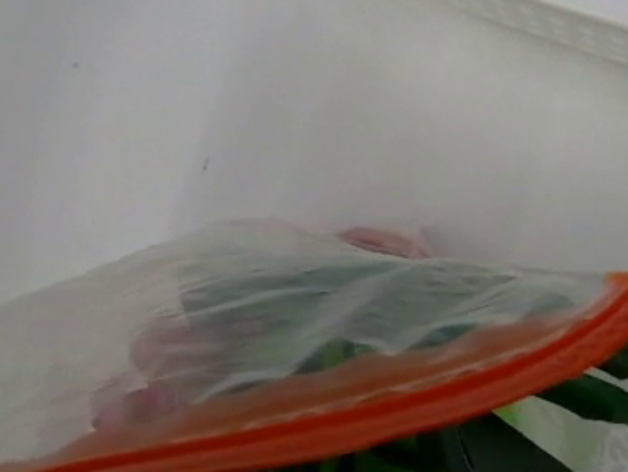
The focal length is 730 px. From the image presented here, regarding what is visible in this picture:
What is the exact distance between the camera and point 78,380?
32.0cm

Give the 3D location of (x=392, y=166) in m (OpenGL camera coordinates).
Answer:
(0.033, 0.029, -0.305)

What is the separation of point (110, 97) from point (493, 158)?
7.05 inches

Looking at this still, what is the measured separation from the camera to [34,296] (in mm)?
343

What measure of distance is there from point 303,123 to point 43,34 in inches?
5.60

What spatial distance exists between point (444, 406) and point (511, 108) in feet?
0.697

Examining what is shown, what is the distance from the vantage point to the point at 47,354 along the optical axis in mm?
330

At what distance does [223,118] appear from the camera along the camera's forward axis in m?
0.332

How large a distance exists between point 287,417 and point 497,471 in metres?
0.032

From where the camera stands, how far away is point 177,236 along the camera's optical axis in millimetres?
328

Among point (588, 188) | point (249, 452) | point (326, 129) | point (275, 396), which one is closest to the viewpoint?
point (249, 452)

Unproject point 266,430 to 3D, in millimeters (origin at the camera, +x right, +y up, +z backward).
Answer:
(-6, -26, -99)

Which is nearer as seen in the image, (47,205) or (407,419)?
(407,419)

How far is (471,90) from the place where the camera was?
301 millimetres

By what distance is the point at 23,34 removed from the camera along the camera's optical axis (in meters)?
0.371

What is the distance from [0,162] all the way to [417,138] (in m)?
0.200

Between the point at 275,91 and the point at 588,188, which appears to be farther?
the point at 275,91

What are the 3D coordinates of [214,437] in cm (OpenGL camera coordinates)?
(-1.3, -2.7, -9.7)

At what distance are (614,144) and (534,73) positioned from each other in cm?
4.4

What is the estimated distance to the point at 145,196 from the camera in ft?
1.103

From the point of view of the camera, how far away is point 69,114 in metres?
0.355

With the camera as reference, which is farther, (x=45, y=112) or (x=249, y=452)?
(x=45, y=112)

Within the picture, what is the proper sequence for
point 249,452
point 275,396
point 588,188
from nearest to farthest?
point 249,452
point 275,396
point 588,188
